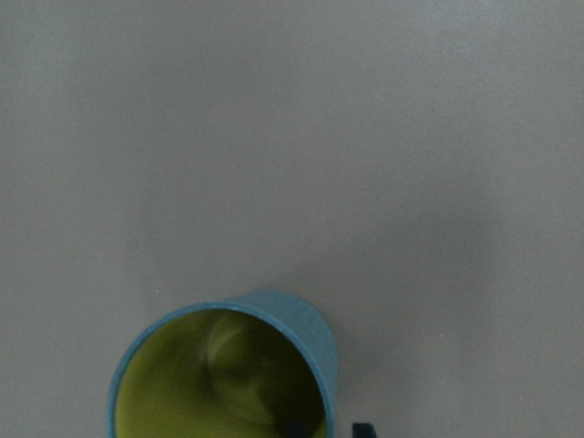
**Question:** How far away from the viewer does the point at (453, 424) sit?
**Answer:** 223 mm

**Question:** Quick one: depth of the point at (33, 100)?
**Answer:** 285 mm

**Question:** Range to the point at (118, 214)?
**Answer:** 266 mm

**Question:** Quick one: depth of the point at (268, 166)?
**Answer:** 253 mm

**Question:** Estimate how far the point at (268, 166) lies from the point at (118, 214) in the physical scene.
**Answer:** 101 mm

